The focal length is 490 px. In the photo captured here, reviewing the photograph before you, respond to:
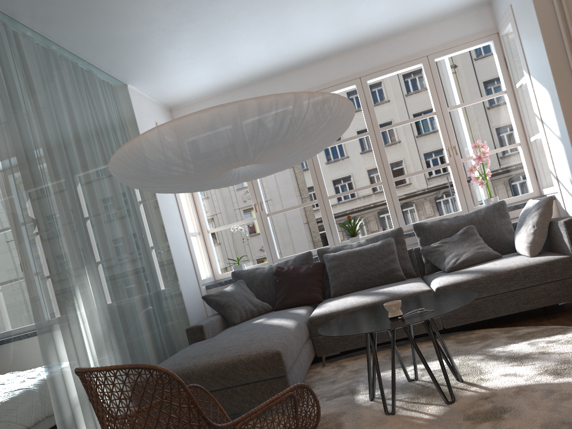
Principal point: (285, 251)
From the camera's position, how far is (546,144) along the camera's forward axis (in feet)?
14.3

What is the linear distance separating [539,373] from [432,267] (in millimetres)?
1890

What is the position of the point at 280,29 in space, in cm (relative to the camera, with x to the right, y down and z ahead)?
(-5, -190, 424)

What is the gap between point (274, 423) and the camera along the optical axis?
2793mm

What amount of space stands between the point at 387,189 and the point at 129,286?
2.77m

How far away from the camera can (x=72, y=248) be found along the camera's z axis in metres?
3.09

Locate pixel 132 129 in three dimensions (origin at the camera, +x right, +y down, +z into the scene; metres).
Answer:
(-1.37, -1.08, 4.39)

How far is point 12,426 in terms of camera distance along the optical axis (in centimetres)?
229

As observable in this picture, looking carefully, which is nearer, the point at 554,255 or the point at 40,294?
the point at 40,294

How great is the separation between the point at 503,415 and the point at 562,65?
305 centimetres

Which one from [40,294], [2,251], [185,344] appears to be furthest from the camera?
[185,344]

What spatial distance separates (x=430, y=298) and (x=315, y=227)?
2303 inches

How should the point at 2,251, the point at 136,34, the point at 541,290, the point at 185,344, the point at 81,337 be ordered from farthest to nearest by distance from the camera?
the point at 185,344, the point at 136,34, the point at 541,290, the point at 81,337, the point at 2,251

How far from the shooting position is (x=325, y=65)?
16.9ft

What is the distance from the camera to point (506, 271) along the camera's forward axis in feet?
11.5

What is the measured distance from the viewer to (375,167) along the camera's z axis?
2306 inches

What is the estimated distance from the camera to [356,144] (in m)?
59.2

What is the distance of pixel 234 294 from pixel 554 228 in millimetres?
2610

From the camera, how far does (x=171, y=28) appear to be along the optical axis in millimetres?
3736

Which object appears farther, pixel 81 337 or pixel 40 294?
pixel 81 337

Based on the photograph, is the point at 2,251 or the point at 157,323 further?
the point at 157,323

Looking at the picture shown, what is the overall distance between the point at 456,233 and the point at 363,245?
81 centimetres

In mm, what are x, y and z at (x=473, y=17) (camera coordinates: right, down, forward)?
(1851, -2304, 4863)
